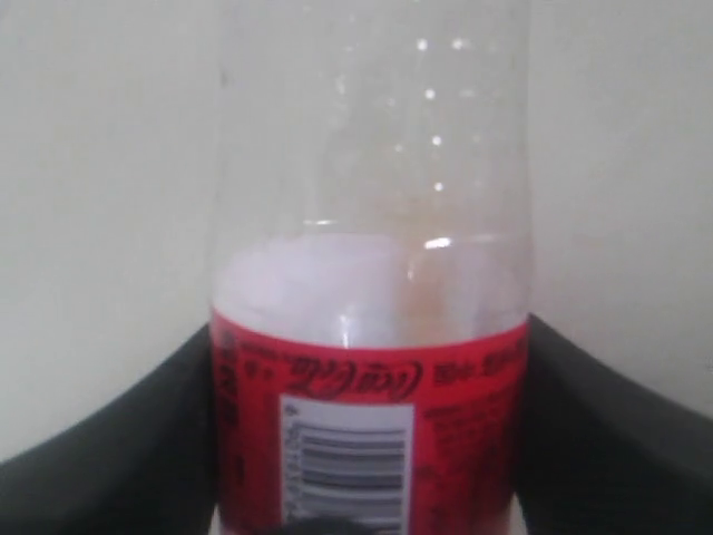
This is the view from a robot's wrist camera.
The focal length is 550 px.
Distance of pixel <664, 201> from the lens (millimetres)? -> In camera coordinates, pixel <664, 201> has a depth of 141 mm.
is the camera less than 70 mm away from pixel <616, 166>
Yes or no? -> No
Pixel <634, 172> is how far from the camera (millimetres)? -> Pixel <634, 172> has a depth from the camera of 144 mm.
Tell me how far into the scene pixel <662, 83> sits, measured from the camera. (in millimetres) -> The depth of pixel <662, 83> is 138 mm.
